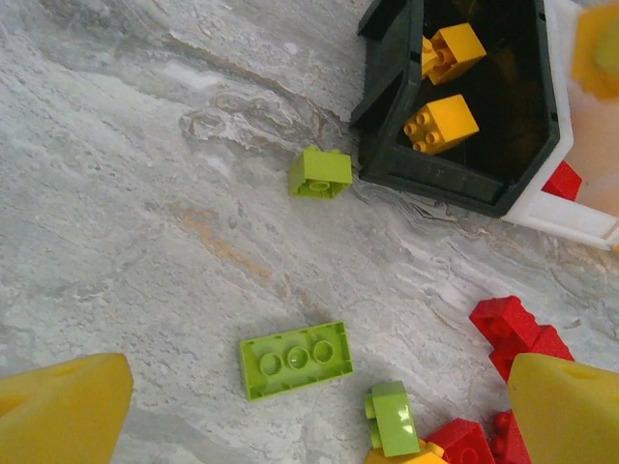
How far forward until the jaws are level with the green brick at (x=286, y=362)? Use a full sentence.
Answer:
The along-axis distance from the fingertips to the green brick at (x=286, y=362) works out to 9.3 cm.
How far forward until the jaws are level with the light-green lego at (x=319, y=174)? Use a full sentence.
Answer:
The along-axis distance from the fingertips to the light-green lego at (x=319, y=174) works out to 15.4 cm.
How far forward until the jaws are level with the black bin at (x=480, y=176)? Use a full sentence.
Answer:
The along-axis distance from the fingertips to the black bin works out to 18.6 cm.
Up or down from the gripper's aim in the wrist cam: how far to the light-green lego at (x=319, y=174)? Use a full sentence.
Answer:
In the wrist view, the vertical jog that puts the tool tip in line with the light-green lego at (x=319, y=174) is 0.4 cm up.
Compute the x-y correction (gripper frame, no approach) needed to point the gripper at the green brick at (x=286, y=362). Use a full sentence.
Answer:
To line the gripper up with the green brick at (x=286, y=362) in its own frame, it should move 1.8 cm left and 8.7 cm down.
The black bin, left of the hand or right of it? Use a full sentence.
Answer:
Measured against the claw, the black bin lies right.
